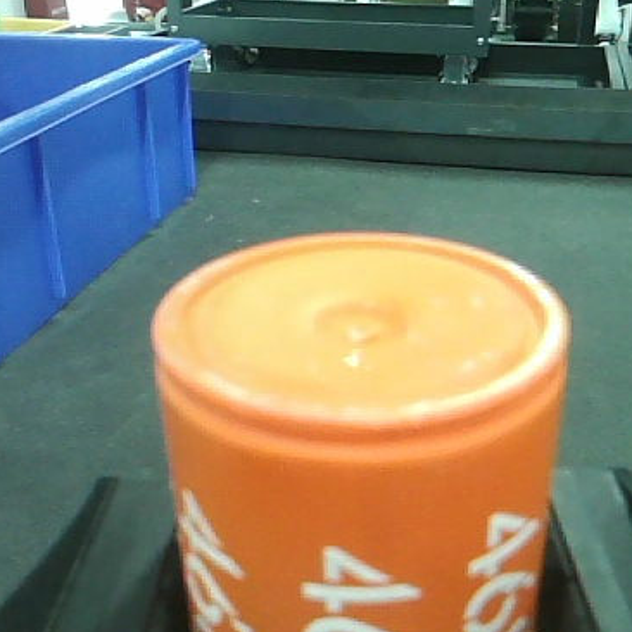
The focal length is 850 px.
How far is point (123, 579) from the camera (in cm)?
8.8
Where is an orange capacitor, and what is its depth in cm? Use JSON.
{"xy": [361, 429], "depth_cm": 7.4}
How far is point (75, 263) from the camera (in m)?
0.733
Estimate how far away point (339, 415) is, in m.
0.074
